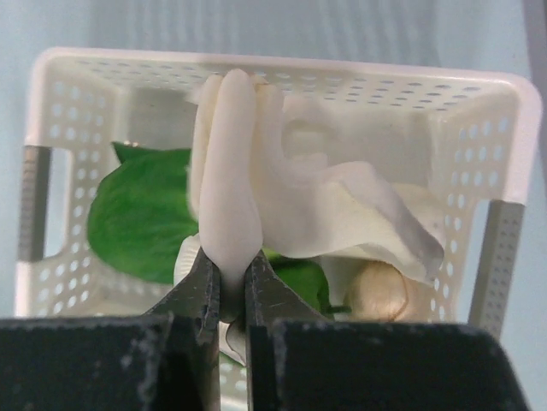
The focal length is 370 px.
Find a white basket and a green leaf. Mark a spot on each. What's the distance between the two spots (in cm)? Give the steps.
White basket: at (440, 124), depth: about 26.8 cm
Green leaf: at (141, 223), depth: about 24.2 cm
Offset in the image plane: about 22.4 cm
Depth offset = 26.8 - 24.2 = 2.6 cm
Distance = sqrt(offset in the image plane^2 + depth offset^2) = sqrt(22.4^2 + 2.6^2) = 22.6 cm
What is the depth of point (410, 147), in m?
0.270
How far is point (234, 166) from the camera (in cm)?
11.1
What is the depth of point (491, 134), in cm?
20.9
